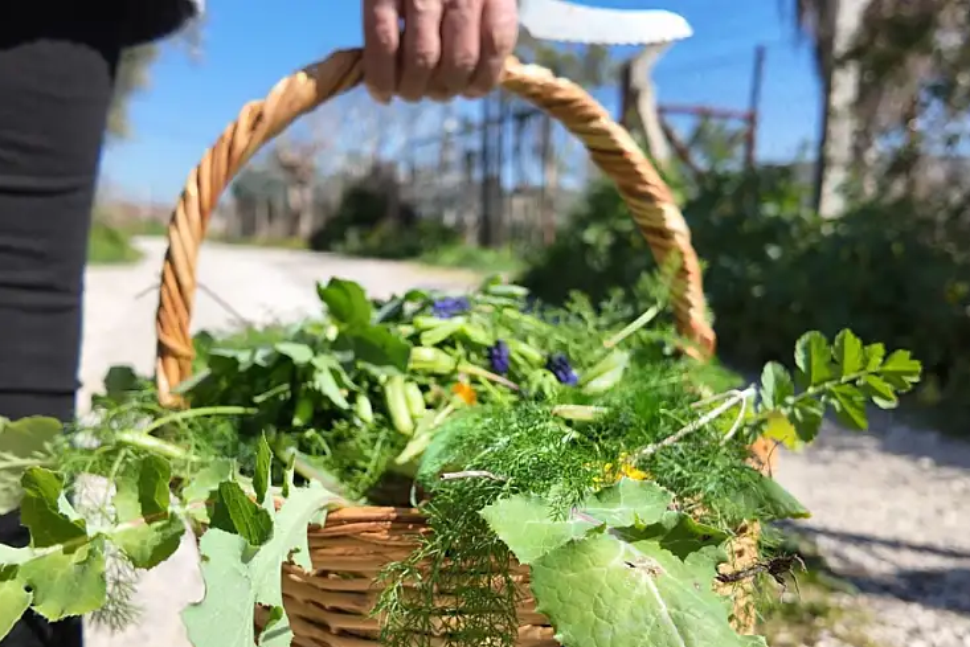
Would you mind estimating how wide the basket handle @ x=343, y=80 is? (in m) 0.290 m.
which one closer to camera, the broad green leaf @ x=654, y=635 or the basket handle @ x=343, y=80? The broad green leaf.
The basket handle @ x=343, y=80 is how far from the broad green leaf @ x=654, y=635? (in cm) 39.3 cm.
